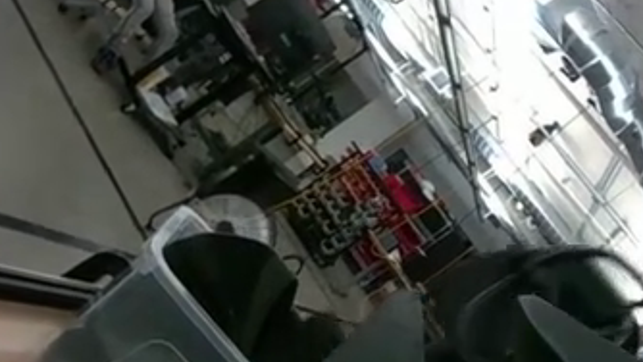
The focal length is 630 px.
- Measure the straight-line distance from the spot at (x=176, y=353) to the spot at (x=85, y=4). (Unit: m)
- 3.612 m
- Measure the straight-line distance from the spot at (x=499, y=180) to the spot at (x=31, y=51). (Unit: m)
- 3.030 m
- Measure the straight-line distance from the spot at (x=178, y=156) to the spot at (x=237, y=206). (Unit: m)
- 1.144 m
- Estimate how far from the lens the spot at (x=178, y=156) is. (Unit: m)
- 3.656 m
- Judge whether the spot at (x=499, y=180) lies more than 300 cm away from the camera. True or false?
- true
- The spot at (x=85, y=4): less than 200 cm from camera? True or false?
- false
